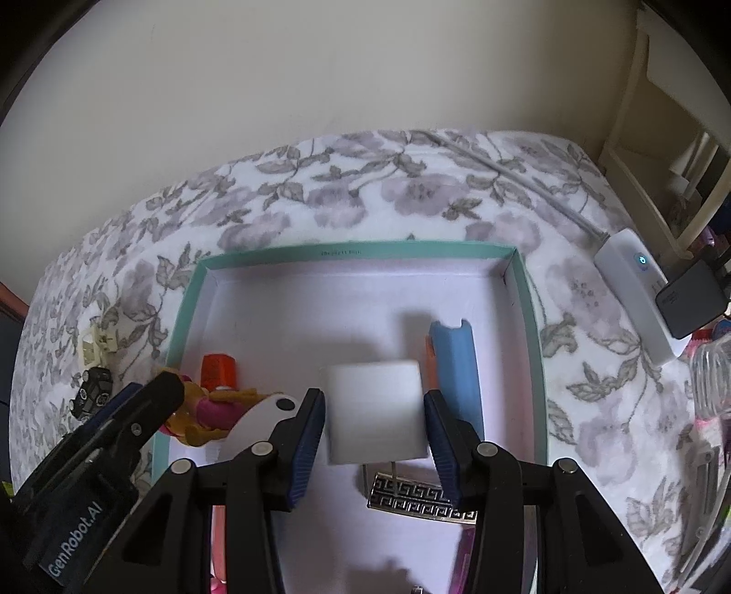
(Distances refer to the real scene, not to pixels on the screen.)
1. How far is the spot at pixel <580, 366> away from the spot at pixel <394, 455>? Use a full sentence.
The real-world distance between the spot at pixel <580, 366> and the spot at pixel <394, 455> is approximately 14.7 centimetres.
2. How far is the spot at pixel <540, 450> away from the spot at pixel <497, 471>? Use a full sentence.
The real-world distance between the spot at pixel <540, 450> and the spot at pixel <497, 471> is approximately 7.8 centimetres.
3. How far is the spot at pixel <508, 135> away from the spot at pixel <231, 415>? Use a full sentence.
The real-world distance between the spot at pixel <508, 135> and the spot at pixel <231, 415> is approximately 39.7 centimetres.
